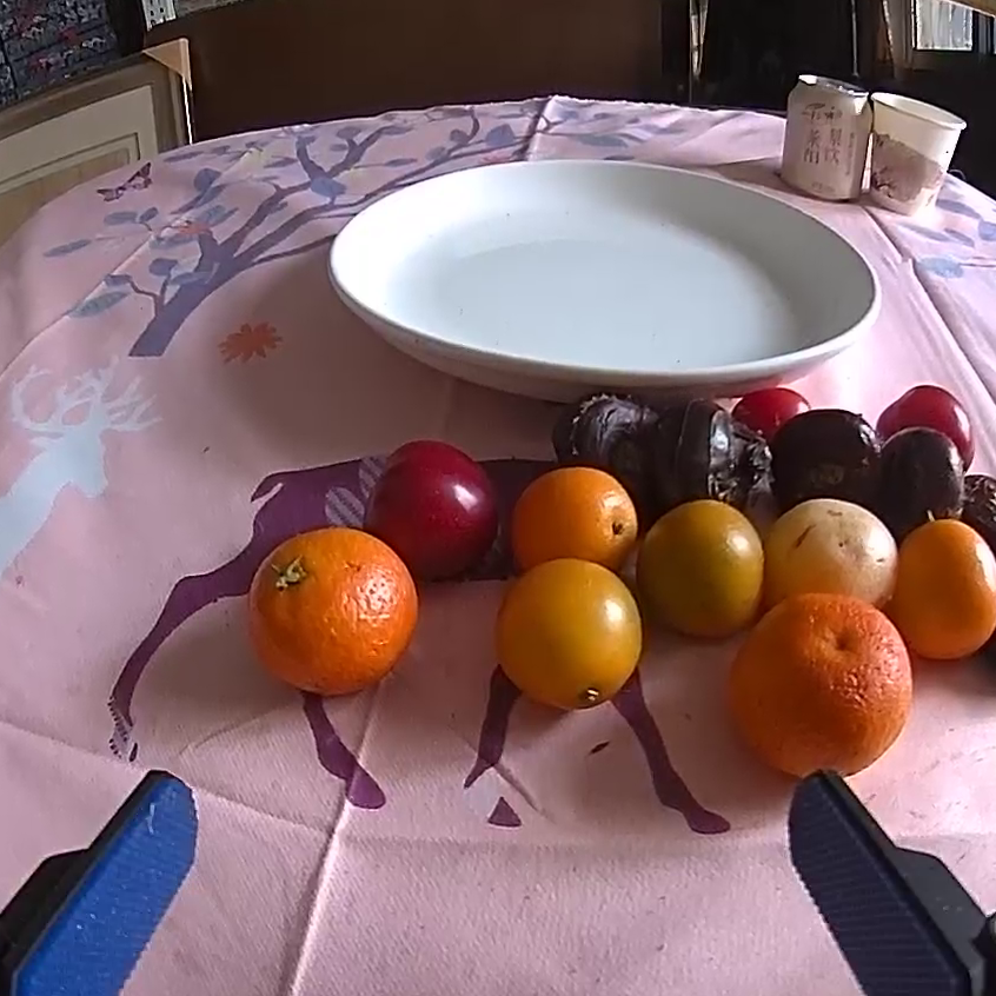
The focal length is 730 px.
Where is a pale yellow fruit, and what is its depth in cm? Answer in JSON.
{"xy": [824, 549], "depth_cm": 18.3}
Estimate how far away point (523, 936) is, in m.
0.147
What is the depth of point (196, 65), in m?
0.951
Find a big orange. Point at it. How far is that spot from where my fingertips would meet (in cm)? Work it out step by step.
Where the fingertips would meet: pixel (489, 766), depth ~ 13.1 cm
Big orange: pixel (333, 602), depth ~ 17.5 cm
Ahead = object depth - fingertip depth = 17.5 - 13.1 = 4.4 cm
Right of the fingertips ~ -3.8 cm
Down from the fingertips ~ -2.9 cm
Straight-line distance = sqrt(ahead**2 + right**2 + down**2) = sqrt(4.4**2 + (-3.8)**2 + (-2.9)**2) = 6.5 cm
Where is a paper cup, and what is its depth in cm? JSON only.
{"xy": [915, 139], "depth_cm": 37.6}
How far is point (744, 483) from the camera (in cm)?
21.0
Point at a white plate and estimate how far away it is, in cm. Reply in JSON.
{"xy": [562, 277], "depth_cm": 33.6}
